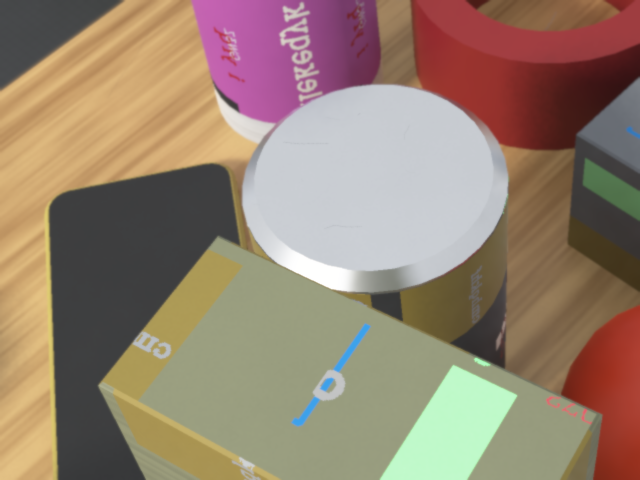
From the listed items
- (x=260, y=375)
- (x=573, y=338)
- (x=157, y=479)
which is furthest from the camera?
(x=573, y=338)

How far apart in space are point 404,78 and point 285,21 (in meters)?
0.086

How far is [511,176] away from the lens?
476mm

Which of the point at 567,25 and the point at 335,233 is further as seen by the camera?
the point at 567,25

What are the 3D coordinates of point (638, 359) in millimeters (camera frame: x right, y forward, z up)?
(89, 347, -33)

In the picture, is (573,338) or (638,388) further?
(573,338)

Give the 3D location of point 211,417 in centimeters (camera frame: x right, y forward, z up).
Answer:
(-1.9, 22.1, -3.2)

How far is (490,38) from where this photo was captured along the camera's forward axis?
45.3cm

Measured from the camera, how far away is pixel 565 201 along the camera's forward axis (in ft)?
1.528

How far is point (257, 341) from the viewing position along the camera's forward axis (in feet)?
0.753

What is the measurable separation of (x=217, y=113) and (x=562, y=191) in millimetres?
145

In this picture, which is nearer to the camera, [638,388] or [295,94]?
[638,388]

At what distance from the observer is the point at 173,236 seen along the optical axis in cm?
46.6

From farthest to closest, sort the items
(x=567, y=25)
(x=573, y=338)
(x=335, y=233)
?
(x=567, y=25)
(x=573, y=338)
(x=335, y=233)

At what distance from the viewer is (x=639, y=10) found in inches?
17.85

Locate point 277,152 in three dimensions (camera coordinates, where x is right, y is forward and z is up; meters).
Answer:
(-0.012, 0.350, 0.025)

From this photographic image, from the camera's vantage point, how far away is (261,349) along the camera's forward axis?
22.8 cm

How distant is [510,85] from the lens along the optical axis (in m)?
0.457

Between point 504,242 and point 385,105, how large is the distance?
2.04 inches

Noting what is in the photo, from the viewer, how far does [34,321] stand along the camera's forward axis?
1.510 ft

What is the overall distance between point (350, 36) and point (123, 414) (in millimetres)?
257

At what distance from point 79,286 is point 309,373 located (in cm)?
24.8

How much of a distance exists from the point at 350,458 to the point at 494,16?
348 mm
